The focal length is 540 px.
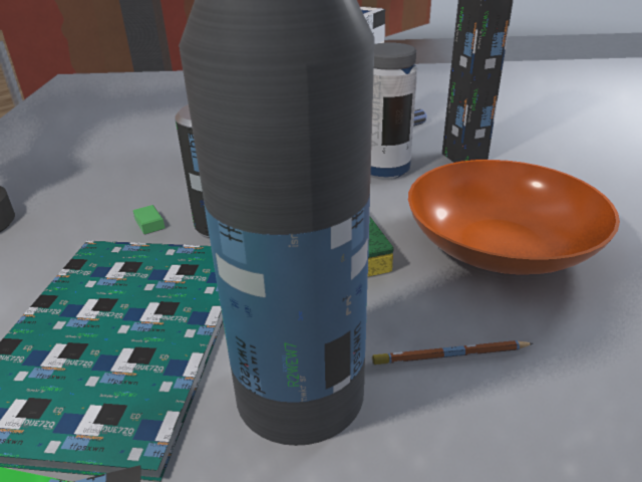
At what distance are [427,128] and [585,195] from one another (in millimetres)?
292

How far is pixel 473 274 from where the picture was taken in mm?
480

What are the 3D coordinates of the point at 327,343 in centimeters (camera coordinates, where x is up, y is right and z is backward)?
(-5.6, 0.4, -29.7)

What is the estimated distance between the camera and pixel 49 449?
12.83 inches

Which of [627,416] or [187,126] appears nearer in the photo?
[627,416]

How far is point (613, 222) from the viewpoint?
1.533 ft

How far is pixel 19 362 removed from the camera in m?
0.39

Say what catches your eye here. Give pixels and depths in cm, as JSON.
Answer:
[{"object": "bowl", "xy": [512, 215], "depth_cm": 55.4}, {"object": "jar", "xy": [392, 109], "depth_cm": 58.6}, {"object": "block", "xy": [148, 219], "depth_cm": 54.7}, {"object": "pencil", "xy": [448, 351], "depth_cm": 39.3}]

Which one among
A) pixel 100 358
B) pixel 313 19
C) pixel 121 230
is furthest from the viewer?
pixel 121 230

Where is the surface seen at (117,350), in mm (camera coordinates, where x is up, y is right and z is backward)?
(-80, -147, -394)

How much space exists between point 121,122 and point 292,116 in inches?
26.45

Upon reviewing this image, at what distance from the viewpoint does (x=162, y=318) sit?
0.42 metres

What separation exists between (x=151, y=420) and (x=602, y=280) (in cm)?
37.9

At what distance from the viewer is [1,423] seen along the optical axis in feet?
1.12

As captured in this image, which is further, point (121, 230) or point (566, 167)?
point (566, 167)

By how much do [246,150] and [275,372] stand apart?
133 mm

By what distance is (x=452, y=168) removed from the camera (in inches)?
22.21

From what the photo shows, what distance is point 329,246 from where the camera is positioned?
0.863 ft
